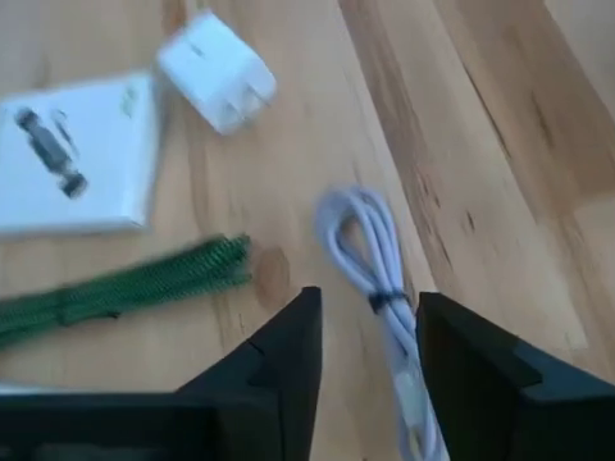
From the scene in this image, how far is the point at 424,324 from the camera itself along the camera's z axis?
0.305ft

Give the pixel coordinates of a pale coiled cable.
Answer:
(376,269)

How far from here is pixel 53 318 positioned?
0.651ft

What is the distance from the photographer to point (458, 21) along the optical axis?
0.634 feet

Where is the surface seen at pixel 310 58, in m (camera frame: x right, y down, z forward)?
(0.002, -0.089, 0.214)

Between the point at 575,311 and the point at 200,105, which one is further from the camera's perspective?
the point at 200,105

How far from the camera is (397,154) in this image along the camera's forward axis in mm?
182

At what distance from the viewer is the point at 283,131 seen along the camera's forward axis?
0.205m

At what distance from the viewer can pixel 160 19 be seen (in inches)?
10.20

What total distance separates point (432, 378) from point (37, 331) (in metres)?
0.191

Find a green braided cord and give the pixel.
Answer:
[83,307]

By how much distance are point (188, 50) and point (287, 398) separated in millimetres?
188

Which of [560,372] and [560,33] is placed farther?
[560,33]

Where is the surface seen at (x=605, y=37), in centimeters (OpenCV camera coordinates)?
(12.8, -8.3, 16.8)

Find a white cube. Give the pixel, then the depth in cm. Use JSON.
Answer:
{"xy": [218, 71], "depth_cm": 19.6}

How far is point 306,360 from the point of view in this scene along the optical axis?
77 mm

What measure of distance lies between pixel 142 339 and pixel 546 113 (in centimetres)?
20.3

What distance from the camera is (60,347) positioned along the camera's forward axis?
0.682 ft

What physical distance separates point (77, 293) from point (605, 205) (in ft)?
0.749
